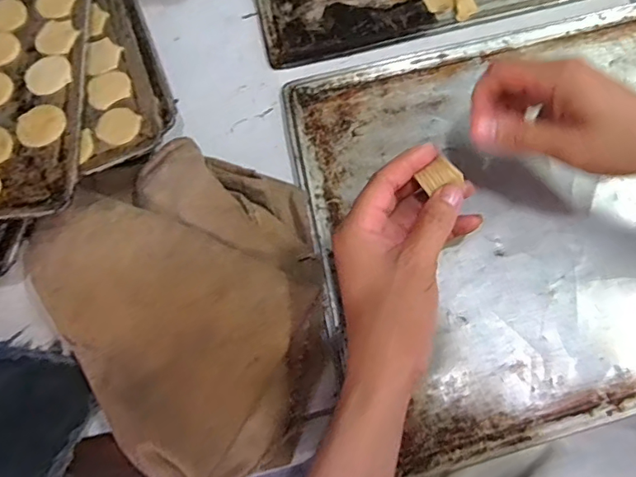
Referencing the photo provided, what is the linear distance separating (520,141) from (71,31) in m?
0.357

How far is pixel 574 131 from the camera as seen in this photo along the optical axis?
0.897 feet

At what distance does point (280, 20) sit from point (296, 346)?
1.000 feet

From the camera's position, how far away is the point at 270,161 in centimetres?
44.7

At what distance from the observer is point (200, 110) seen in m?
0.470

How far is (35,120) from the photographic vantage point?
0.398 m

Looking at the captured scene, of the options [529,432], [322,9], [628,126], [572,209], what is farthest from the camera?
[322,9]

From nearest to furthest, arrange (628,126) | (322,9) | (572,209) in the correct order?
1. (628,126)
2. (572,209)
3. (322,9)

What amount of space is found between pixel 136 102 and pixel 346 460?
292 millimetres

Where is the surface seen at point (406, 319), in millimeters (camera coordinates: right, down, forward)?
(54, 46, 298)

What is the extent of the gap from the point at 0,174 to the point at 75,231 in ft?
0.204

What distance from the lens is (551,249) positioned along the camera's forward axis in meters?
0.383

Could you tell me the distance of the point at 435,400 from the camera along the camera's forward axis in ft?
1.215

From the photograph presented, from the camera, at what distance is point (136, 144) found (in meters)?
0.390

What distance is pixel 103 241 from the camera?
41.7 centimetres

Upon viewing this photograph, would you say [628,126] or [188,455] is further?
[188,455]

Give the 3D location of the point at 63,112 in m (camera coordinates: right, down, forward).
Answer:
(-0.182, -0.097, 0.396)

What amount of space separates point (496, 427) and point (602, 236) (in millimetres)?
174

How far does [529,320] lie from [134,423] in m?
0.290

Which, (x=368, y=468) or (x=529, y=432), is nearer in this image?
(x=368, y=468)

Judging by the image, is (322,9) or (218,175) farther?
(322,9)

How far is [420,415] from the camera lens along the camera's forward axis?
0.370 metres

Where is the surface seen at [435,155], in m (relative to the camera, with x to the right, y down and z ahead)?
(0.083, -0.059, 0.333)
